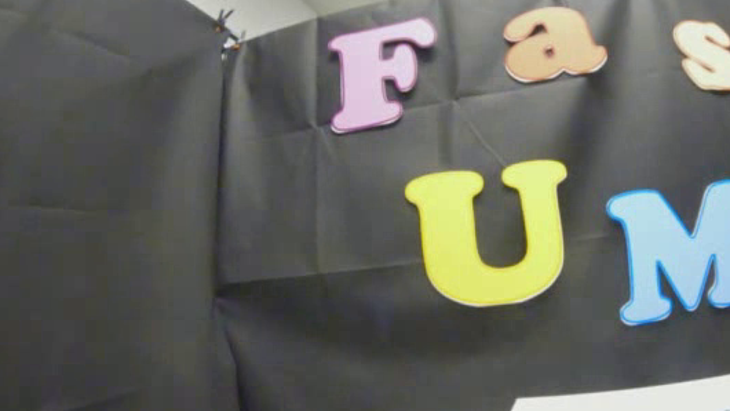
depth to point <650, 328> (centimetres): 73.2
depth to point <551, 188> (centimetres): 89.5
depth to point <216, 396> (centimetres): 88.7
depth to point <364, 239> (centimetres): 98.0
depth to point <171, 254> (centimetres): 93.9
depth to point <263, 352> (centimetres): 96.1
